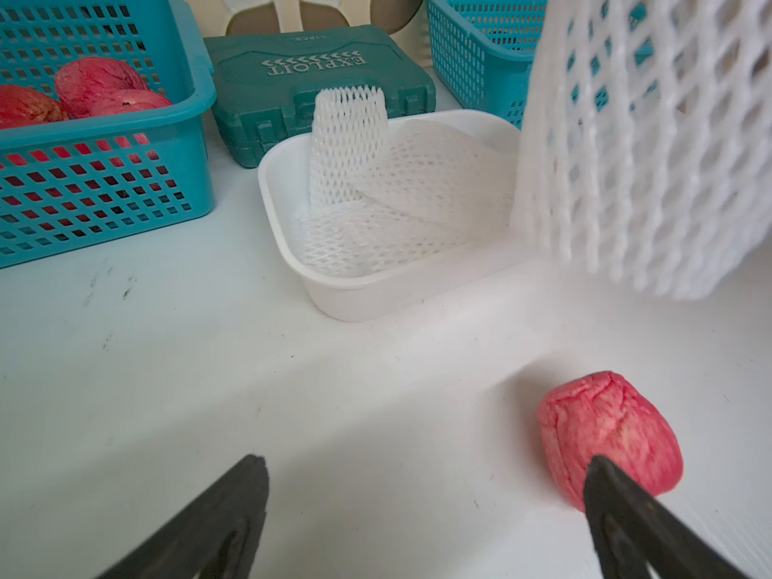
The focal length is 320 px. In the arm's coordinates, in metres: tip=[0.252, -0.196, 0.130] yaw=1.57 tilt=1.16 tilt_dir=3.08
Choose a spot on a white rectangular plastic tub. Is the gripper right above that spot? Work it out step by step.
White rectangular plastic tub: at (349, 298)
Going straight down, the gripper lands at: (400, 521)
Gap right in the image ≈ -0.045 m
Gap up in the image ≈ 0.116 m
Image right, in the arm's axes = (cos(yaw), sin(yaw)) = (cos(1.57), sin(1.57)) = (0.001, 1.000)
Image up, in the arm's axes = (-sin(yaw), cos(yaw)) = (-1.000, 0.001)
Move = gap right · image right + gap up · image up = -0.045 · (0.001, 1.000) + 0.116 · (-1.000, 0.001) = (-0.116, -0.045) m
Goal = tip + move = (0.252, -0.196) + (-0.116, -0.045) = (0.136, -0.241) m
Distance to move = √((-0.116)² + (-0.045)²) = 0.124 m
Lined up (within 0.02 m)? 0.124 ≥ 0.02, so no
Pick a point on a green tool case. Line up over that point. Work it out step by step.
Green tool case: at (271, 75)
Going straight down, the gripper lands at: (400, 521)
Gap right in the image ≈ -0.165 m
Gap up in the image ≈ 0.373 m
Image right, in the arm's axes = (cos(yaw), sin(yaw)) = (cos(1.57), sin(1.57)) = (0.001, 1.000)
Image up, in the arm's axes = (-sin(yaw), cos(yaw)) = (-1.000, 0.001)
Move = gap right · image right + gap up · image up = -0.165 · (0.001, 1.000) + 0.373 · (-1.000, 0.001) = (-0.373, -0.165) m
Goal = tip + move = (0.252, -0.196) + (-0.373, -0.165) = (-0.121, -0.361) m
Distance to move = √((-0.373)² + (-0.165)²) = 0.408 m
Lined up before the move (within 0.02 m)? 0.408 ≥ 0.02, so no
